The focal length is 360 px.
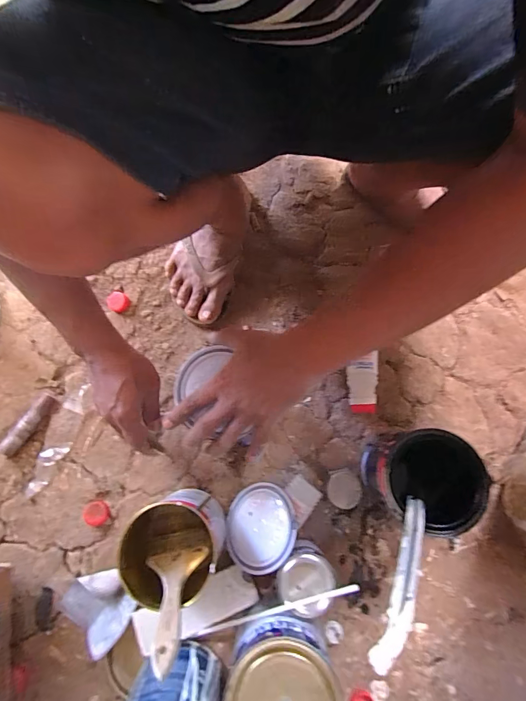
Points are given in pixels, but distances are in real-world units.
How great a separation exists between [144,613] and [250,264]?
20.00 inches

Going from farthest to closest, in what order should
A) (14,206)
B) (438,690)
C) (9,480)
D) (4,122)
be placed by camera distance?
(9,480) → (438,690) → (14,206) → (4,122)

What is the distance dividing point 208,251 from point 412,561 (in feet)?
1.492

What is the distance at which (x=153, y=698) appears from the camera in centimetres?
36.9

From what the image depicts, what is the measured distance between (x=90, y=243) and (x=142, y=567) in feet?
1.277

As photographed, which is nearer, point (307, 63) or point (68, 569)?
point (307, 63)

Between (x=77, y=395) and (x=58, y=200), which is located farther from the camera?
(x=77, y=395)

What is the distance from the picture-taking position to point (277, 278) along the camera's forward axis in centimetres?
58.6

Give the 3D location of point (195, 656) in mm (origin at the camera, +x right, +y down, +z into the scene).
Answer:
(-79, 361, 429)

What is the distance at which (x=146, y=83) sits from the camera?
22.2cm

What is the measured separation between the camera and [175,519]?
49.1 centimetres

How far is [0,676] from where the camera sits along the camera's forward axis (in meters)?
0.428

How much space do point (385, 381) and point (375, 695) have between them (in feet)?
1.275

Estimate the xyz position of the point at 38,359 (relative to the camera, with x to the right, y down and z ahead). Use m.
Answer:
(-0.354, 0.014, 0.574)

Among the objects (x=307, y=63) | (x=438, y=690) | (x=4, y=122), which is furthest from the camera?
(x=438, y=690)

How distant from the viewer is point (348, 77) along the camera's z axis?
0.360 m

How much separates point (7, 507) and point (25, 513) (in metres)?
0.028

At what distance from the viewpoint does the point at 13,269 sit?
0.365 metres

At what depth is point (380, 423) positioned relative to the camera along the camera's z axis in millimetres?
530

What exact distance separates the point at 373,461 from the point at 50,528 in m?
0.454

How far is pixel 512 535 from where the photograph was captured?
484 mm

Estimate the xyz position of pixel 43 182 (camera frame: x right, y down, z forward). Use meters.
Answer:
(-0.116, -0.089, 0.193)

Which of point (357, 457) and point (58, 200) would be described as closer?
point (58, 200)
